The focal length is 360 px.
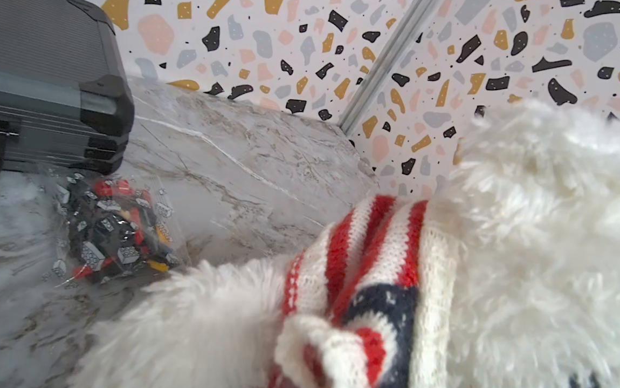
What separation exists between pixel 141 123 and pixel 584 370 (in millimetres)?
542

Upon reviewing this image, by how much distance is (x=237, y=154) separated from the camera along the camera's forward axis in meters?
0.586

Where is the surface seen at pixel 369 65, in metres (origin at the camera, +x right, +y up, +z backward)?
(0.144, 0.288, -0.882)

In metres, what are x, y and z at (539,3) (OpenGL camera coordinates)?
(0.439, 0.338, -0.690)

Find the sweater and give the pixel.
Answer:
[370, 294]

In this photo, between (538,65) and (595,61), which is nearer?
(595,61)

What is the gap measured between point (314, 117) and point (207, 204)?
0.497 metres

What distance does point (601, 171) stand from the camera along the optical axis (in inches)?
3.92

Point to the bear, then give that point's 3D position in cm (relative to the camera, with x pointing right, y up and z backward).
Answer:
(550, 271), at (6.6, -2.0, -9.7)

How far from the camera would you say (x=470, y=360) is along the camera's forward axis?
0.314 feet

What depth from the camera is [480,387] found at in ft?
0.308

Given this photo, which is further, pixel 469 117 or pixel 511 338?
pixel 469 117

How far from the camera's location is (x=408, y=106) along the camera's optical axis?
861mm

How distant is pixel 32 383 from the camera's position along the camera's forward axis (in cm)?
25.4

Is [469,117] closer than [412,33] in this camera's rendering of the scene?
Yes

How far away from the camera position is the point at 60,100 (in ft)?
1.083

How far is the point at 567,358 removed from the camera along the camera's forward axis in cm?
9.2

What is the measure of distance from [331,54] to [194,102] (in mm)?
332

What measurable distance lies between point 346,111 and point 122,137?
25.47 inches
